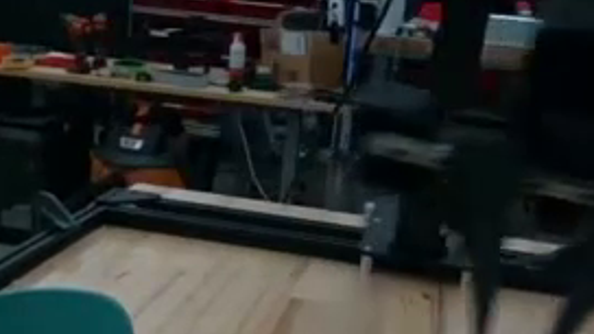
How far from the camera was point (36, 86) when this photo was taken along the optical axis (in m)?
3.611

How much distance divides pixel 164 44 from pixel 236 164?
709mm

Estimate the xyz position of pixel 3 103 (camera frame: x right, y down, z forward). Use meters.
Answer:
(-1.464, -0.308, 3.581)

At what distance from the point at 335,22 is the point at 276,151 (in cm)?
68.7

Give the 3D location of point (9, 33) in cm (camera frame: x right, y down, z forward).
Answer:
(-195.8, -89.4, 495.7)

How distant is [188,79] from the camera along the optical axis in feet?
11.166

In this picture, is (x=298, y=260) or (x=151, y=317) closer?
(x=151, y=317)

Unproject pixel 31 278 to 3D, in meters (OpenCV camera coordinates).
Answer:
(-0.274, 0.115, 0.719)

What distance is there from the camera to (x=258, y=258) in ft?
2.752

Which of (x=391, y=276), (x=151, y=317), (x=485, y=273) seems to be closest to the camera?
(x=485, y=273)

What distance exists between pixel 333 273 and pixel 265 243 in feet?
0.347

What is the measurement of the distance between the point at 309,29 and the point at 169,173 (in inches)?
37.15

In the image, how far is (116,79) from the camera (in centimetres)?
326.8

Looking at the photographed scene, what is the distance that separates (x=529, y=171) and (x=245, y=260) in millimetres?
567

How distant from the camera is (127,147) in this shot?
3397 millimetres

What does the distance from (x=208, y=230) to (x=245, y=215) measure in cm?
6.7

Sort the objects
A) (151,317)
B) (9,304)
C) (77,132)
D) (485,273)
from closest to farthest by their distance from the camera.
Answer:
(485,273)
(9,304)
(151,317)
(77,132)

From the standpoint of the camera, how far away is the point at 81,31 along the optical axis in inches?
139.46

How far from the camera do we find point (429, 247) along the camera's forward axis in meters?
0.817

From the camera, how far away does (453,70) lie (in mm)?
654

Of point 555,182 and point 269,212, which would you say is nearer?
point 555,182

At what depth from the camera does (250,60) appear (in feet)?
11.827

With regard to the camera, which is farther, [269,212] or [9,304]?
[269,212]
